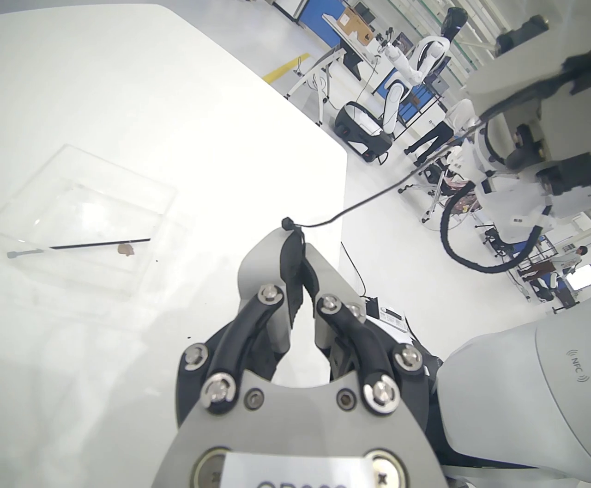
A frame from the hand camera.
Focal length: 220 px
Pixel (x=259, y=303) appears at a camera distance of 9 cm.
From where the picture was taken, pixel (x=152, y=162) is about 25 cm away.
For pixel (x=248, y=357) versus pixel (x=382, y=216), closer to the camera is pixel (x=248, y=357).
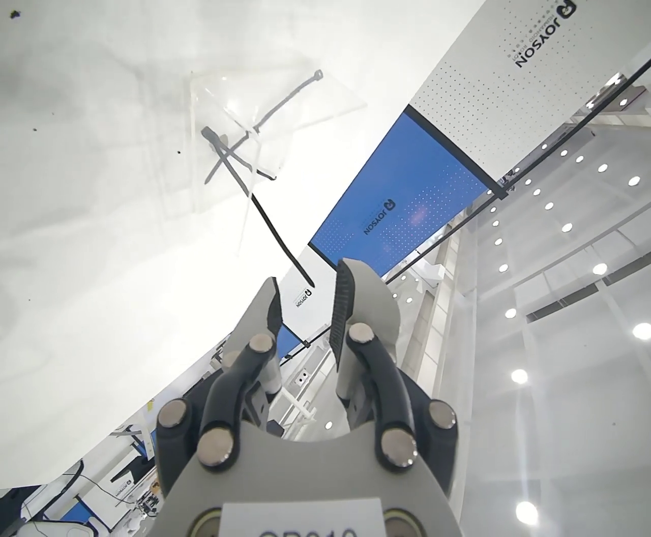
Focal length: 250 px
Pixel (x=373, y=34) appears at a camera distance of 17 cm.
From where the picture was taken, pixel (x=475, y=437) is about 316 cm away.
For pixel (x=455, y=398) versus pixel (x=234, y=357), closer to the camera is pixel (x=234, y=357).
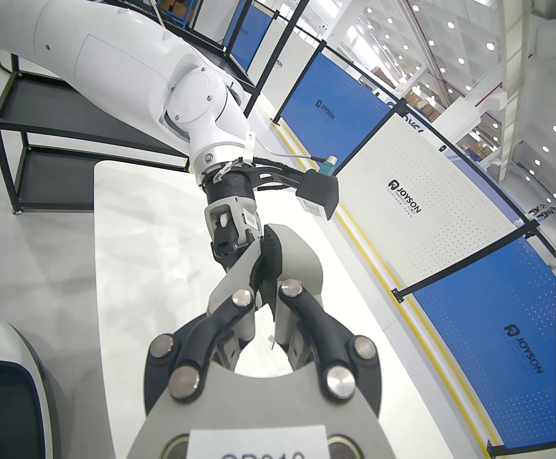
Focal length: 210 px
Pixel (x=239, y=54) appears at a camera distance of 254 cm.
From where the picture was taken, pixel (x=429, y=297) is about 153 cm away.
For pixel (x=414, y=242) versus pixel (x=54, y=148), closer to the camera is pixel (x=54, y=148).
